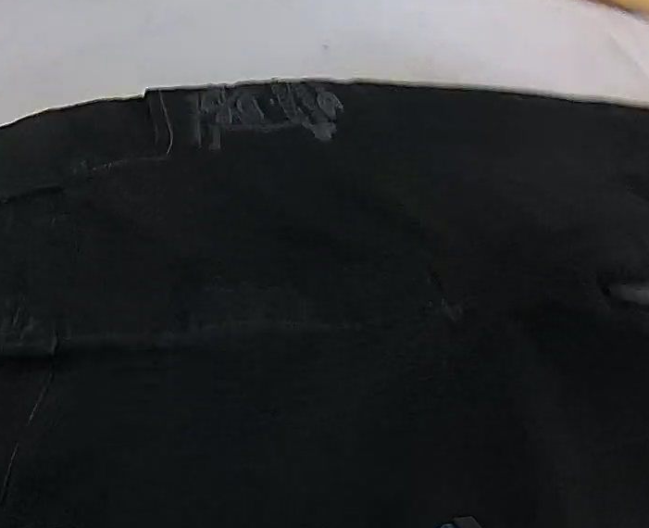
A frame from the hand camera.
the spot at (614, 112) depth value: 0.481 meters.
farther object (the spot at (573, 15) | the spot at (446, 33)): The spot at (573, 15).
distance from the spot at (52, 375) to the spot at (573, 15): 0.856 meters.
